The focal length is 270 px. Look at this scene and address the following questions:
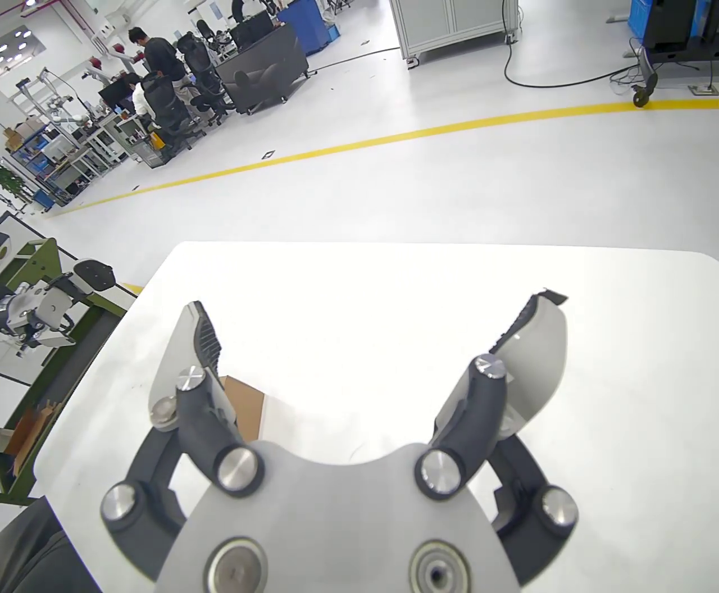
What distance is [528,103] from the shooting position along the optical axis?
1.592 m

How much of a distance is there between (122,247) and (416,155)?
2.447m

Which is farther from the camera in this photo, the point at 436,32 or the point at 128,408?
the point at 436,32

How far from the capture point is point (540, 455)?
228 mm

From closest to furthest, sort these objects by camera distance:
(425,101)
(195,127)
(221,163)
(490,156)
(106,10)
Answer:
1. (490,156)
2. (425,101)
3. (221,163)
4. (195,127)
5. (106,10)

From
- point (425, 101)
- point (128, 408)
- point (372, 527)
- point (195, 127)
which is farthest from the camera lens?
point (195, 127)

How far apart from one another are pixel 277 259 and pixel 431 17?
288.1cm

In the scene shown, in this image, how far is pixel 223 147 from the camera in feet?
9.589

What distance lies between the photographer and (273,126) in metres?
2.863

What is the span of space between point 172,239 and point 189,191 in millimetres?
727

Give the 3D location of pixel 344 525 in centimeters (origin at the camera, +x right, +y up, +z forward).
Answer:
(-0.2, -4.8, 4.9)

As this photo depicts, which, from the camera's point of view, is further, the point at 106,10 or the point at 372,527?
the point at 106,10

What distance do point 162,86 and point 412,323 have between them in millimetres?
3482

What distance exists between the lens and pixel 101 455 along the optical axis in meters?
0.409

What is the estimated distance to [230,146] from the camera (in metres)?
2.887

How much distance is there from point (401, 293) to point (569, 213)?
3.527ft

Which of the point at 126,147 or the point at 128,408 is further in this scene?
the point at 126,147

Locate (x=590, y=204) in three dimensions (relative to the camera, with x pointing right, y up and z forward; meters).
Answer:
(0.959, 0.300, 1.023)

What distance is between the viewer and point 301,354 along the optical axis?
393mm

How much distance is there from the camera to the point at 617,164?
108.1 centimetres

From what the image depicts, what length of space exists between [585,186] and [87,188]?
17.877ft

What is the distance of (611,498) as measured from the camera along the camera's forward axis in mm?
190

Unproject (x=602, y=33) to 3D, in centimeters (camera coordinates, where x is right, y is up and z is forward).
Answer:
(193.4, 190.0, 179.7)
